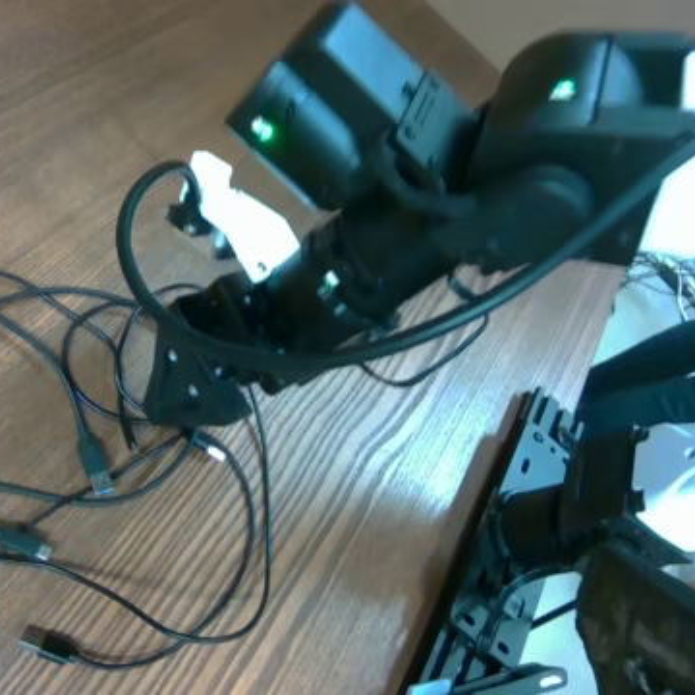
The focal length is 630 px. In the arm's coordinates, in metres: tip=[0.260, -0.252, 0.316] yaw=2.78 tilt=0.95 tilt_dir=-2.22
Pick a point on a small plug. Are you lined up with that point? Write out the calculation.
Small plug: pixel (51, 645)
Where the gripper would land if it went straight down: (72, 620)
Offset right in the picture ~ -0.011 m
Offset up in the picture ~ -0.014 m
Picture right, in the arm's axes = (cos(yaw), sin(yaw)) = (cos(2.78), sin(2.78)) = (-0.935, 0.354)
Picture up, in the arm's axes = (-sin(yaw), cos(yaw)) = (-0.354, -0.935)
Move = offset right * picture right + offset up * picture up = -0.011 * (-0.935, 0.354) + (-0.014) * (-0.354, -0.935) = (0.015, 0.009) m
New position = tip + move = (0.260, -0.252) + (0.015, 0.009) = (0.275, -0.243) m
Distance to move = sqrt(0.015**2 + 0.009**2) = 0.017 m
Lined up (within 0.02 m)? 0.017 < 0.02, so yes
